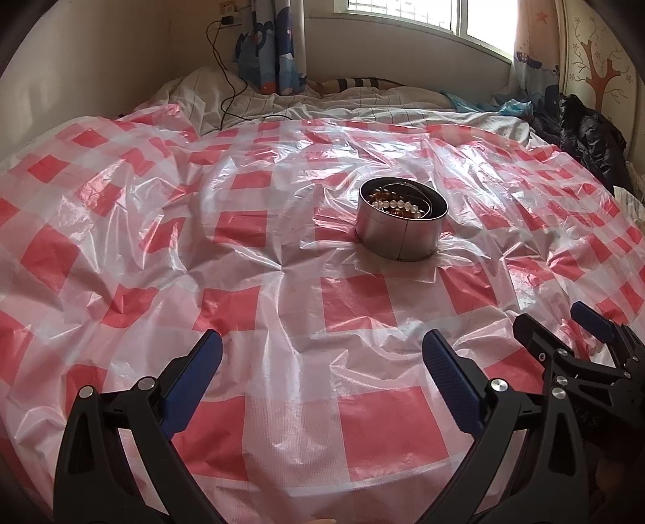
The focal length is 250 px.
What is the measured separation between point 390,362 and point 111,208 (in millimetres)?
326

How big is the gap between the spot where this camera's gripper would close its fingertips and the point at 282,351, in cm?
4.9

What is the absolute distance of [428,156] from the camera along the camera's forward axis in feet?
1.394

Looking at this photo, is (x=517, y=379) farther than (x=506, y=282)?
No

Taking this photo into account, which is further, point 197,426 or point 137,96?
point 137,96

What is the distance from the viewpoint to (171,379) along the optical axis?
2.67 inches

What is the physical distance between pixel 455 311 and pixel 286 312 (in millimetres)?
144

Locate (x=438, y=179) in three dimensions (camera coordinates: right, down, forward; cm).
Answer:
(19.3, -13.6, 35.7)

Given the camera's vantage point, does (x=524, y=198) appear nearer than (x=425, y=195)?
No

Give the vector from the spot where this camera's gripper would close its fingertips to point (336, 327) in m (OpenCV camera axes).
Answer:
(0.012, 0.014, 0.052)

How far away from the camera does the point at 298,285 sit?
218 mm

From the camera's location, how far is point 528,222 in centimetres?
28.3

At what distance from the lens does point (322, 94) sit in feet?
2.671

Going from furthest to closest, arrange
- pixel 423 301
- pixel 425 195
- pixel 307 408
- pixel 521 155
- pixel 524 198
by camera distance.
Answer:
pixel 521 155
pixel 524 198
pixel 425 195
pixel 423 301
pixel 307 408

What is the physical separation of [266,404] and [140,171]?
0.351m

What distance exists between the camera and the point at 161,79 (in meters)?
0.654

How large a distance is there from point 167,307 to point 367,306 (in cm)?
17.1

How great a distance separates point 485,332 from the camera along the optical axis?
0.168m

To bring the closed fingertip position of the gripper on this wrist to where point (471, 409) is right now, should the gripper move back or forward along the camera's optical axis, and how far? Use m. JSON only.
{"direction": "back", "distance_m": 0.071}

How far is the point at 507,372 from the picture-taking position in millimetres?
137

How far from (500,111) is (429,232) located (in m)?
1.055

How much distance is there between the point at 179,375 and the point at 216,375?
92 millimetres

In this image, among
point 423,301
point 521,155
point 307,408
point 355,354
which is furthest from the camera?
point 521,155

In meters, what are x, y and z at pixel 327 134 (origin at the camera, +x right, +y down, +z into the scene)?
(0.017, -0.296, 0.522)

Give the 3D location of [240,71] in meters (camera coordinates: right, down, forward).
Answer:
(-0.318, -0.759, 0.737)

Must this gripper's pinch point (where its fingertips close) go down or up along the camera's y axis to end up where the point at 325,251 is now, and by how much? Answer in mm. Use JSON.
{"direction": "up", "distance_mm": 45}

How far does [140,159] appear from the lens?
28.7cm
